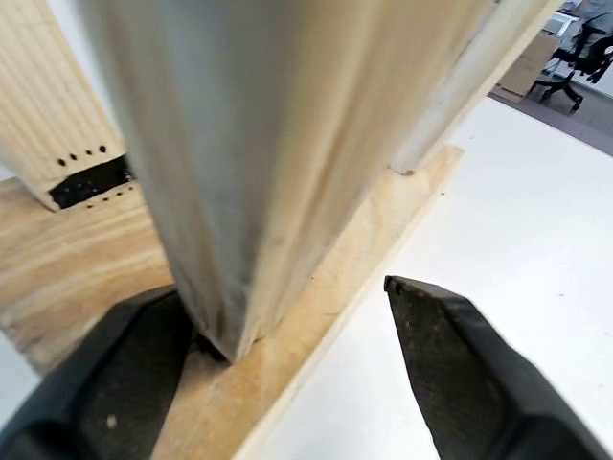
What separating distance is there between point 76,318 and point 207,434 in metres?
0.054

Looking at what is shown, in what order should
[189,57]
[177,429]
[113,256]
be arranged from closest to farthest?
[189,57]
[177,429]
[113,256]

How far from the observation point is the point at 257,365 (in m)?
0.093

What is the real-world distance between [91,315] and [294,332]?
0.212ft

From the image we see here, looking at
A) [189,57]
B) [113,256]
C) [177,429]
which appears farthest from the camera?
[113,256]

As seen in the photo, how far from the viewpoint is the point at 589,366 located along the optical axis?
13.5cm

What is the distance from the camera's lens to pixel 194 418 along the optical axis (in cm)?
7.9

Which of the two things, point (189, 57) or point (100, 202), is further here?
point (100, 202)

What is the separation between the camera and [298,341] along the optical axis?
98 millimetres

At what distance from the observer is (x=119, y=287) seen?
0.098 meters

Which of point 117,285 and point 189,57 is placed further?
point 117,285

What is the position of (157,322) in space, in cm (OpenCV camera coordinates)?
(-3.4, 1.6, 7.0)

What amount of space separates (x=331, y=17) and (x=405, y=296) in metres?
0.071

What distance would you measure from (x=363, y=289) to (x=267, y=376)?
5.0cm

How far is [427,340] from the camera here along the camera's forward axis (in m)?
0.076

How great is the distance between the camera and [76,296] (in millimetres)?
93

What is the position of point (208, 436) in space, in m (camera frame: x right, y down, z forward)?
(-0.025, 0.049, 0.079)

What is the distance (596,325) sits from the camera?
15.0cm

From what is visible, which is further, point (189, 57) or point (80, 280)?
point (80, 280)

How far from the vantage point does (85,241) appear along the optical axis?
11.4cm

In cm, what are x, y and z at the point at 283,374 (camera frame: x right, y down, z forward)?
(-0.6, 3.8, 9.3)
